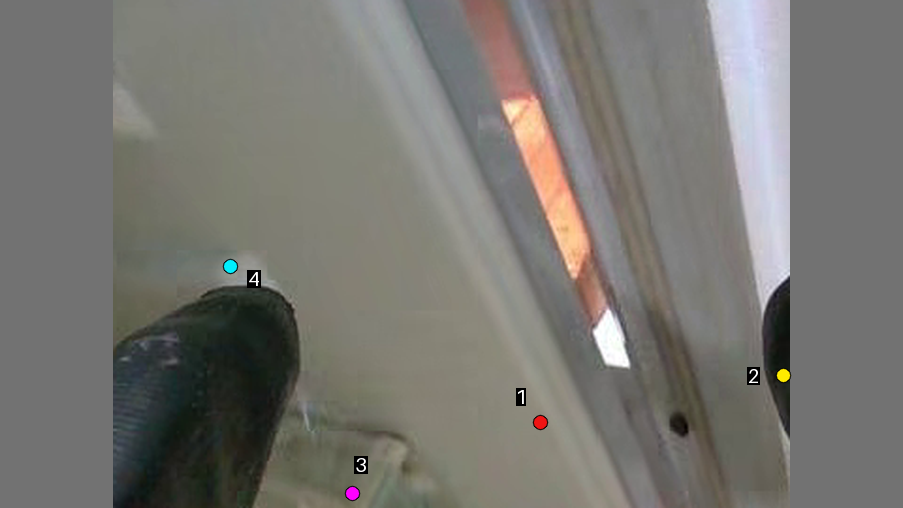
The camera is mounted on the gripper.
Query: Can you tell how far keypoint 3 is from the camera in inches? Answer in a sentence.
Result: Keypoint 3 sits about 11.2 inches away.
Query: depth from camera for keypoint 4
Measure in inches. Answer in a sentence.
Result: It's about 9.9 inches away.
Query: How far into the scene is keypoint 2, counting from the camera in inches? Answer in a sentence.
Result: I'd say 3.6 inches.
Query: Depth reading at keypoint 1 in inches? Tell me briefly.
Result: 10.2 inches from the camera.
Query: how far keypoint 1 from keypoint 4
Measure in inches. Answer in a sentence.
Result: It comes to 4.6 inches.
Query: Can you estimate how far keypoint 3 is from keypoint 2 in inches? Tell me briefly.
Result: About 8.6 inches.
